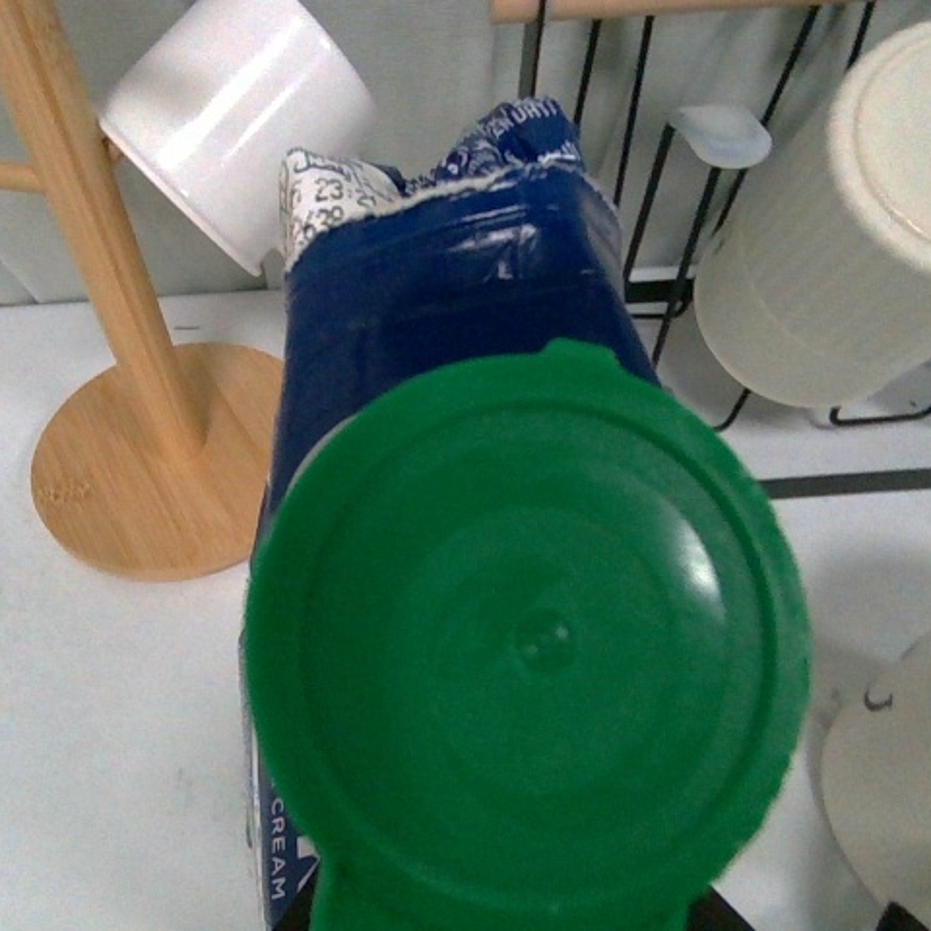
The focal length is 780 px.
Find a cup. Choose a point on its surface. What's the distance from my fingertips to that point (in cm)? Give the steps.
Where the fingertips would meet: at (447, 641), depth ≈ 10.2 cm
Cup: at (245, 82), depth ≈ 22.1 cm
Forward = object depth - fingertip depth = 22.1 - 10.2 = 11.9 cm
Right of the fingertips ≈ -4.8 cm
Down from the fingertips ≈ -13.5 cm
Total distance = √(forward² + right² + down²) = √(11.9² + (-4.8)² + (-13.5)²) = 18.6 cm
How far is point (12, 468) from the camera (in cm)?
34.6
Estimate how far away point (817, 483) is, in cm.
32.2
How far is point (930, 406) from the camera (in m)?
0.339
